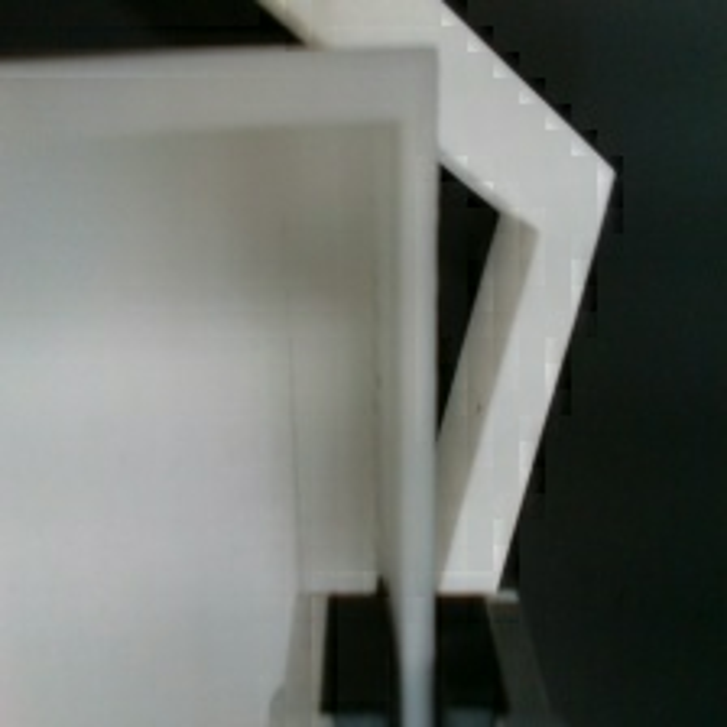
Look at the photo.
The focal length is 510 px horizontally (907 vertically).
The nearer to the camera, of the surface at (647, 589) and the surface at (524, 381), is the surface at (524, 381).
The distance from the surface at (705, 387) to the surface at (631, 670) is 3.0 inches.
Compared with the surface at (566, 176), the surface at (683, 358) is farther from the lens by 1.9 inches.
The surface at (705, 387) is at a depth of 8.6 inches.
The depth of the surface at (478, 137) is 6.3 inches.
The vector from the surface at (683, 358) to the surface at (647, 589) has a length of 2.3 inches.
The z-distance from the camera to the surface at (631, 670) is 9.1 inches.
